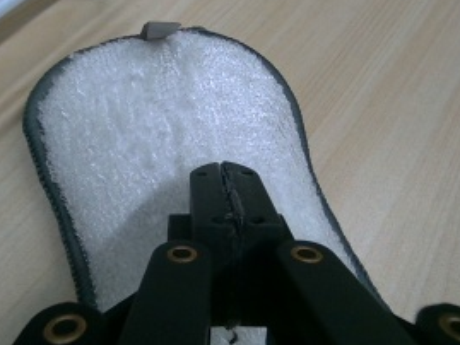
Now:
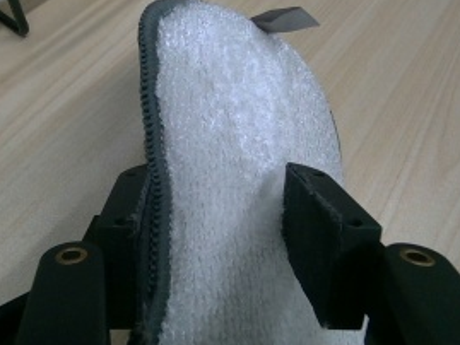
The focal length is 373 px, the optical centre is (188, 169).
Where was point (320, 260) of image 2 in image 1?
on the gripper
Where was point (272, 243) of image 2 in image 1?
out of view
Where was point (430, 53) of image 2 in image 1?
[433, 160]
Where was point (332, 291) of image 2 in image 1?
on the gripper
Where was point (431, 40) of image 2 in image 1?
[436, 139]
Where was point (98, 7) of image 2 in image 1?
out of view
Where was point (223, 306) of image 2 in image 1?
out of view
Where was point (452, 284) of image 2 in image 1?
on the gripper
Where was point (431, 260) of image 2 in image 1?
on the gripper
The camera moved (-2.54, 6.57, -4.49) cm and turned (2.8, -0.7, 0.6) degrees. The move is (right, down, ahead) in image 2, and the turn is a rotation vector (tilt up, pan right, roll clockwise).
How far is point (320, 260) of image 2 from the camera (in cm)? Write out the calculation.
In image 1: it moves with the camera, so can't triangulate
Depth by eye: about 8.0 cm
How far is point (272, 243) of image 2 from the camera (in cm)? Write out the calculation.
In image 1: out of view, so can't triangulate
Depth by eye: about 9.8 cm
